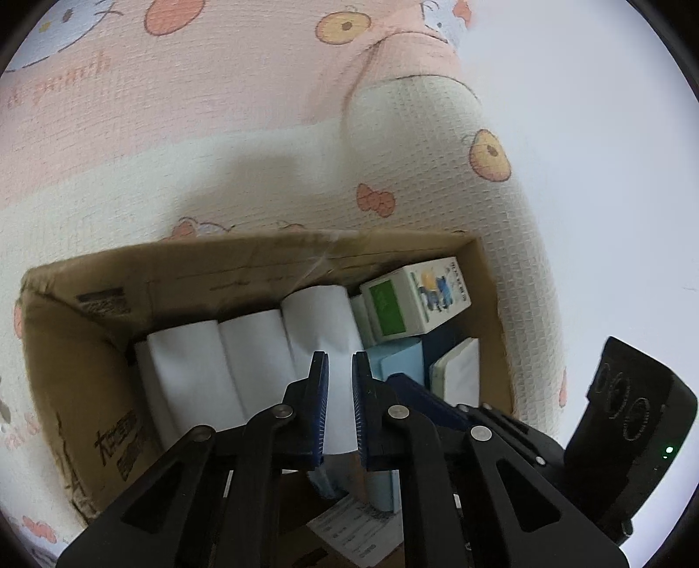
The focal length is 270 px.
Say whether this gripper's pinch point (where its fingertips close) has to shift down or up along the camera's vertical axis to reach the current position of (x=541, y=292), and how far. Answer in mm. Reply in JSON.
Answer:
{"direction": "up", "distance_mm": 34}

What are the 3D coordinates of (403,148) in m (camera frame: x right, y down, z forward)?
(0.063, -0.160, 0.265)

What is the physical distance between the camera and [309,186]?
0.327 meters

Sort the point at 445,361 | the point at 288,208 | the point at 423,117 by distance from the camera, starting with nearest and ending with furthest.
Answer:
the point at 445,361
the point at 423,117
the point at 288,208

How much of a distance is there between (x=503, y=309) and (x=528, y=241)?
69mm

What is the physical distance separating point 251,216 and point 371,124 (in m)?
0.185

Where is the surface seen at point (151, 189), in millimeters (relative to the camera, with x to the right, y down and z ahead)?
(-209, -110, 217)

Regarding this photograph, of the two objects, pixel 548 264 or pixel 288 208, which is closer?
pixel 548 264

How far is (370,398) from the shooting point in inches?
3.57

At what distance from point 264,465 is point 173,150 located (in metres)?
0.319

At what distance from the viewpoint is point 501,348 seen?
0.713 ft

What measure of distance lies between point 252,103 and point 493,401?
0.408m

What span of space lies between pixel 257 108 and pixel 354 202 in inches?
6.75

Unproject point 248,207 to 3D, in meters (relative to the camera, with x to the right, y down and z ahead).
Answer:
(-0.113, -0.097, 0.286)

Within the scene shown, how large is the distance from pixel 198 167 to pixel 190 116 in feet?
0.210

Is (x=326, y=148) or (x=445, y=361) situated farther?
(x=326, y=148)

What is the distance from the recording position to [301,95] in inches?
10.05

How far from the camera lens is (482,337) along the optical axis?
0.224 m

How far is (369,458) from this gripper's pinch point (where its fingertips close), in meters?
0.065

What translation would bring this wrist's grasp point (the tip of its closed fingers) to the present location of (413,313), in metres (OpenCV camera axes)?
(0.046, -0.020, 0.048)

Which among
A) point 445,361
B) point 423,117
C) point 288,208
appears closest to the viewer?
point 445,361

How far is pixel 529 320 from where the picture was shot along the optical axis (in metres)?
0.207

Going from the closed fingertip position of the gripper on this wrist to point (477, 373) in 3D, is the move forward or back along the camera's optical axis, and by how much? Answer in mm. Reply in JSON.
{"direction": "forward", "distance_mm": 88}

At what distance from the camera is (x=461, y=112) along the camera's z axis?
21.6cm

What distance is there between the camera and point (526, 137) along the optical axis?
0.751ft

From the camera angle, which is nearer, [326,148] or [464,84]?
[464,84]

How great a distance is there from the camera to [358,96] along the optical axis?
0.272 m
